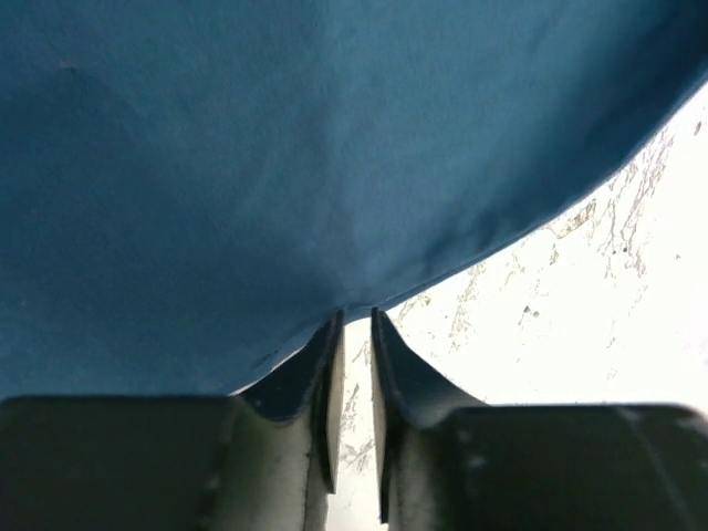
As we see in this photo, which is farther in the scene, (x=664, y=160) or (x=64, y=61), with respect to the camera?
(x=664, y=160)

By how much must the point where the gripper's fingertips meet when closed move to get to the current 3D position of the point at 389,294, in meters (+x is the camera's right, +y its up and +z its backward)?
(0.013, 0.008, -0.017)

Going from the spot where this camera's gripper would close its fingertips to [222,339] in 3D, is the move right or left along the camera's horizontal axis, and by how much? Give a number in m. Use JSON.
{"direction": "left", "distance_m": 0.045}

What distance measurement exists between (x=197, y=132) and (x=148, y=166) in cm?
1.6

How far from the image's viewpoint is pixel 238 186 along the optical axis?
0.424 ft

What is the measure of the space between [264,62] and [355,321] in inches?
3.82

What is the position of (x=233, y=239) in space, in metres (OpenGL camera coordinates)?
(-0.039, 0.009, -0.135)

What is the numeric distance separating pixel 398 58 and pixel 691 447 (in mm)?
127

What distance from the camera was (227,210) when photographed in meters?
0.131

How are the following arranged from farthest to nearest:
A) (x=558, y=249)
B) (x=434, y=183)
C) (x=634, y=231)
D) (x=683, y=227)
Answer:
(x=683, y=227)
(x=634, y=231)
(x=558, y=249)
(x=434, y=183)

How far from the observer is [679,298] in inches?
11.22

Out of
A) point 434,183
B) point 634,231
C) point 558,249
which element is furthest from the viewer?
point 634,231

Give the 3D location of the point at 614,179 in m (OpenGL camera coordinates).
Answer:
(0.122, 0.042, -0.207)

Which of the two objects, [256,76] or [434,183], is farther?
[434,183]

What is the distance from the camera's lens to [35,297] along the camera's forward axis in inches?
4.60

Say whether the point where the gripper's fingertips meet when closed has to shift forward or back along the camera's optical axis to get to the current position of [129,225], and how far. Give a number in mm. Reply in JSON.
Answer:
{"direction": "back", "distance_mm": 28}

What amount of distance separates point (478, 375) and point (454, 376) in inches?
0.65

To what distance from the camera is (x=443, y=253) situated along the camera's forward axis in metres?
0.169

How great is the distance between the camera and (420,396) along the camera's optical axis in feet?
0.254

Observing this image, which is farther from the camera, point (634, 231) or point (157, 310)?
point (634, 231)

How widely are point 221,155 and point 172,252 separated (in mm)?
33

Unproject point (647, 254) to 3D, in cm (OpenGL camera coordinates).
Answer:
(16.5, 0.7, -24.7)

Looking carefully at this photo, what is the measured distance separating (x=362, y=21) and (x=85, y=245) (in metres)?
0.100

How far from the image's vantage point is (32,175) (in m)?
0.106

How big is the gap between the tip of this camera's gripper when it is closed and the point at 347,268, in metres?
0.019

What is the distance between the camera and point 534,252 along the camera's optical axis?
0.202 m

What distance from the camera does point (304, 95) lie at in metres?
0.126
